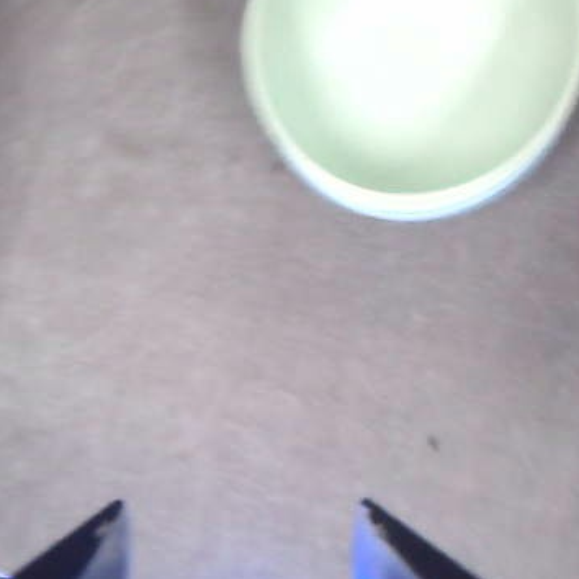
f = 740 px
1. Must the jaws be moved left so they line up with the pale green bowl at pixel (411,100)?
no
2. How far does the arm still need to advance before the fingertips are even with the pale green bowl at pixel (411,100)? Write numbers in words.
twenty-nine centimetres
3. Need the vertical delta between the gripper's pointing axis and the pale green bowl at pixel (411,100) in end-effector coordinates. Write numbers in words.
up: seven centimetres
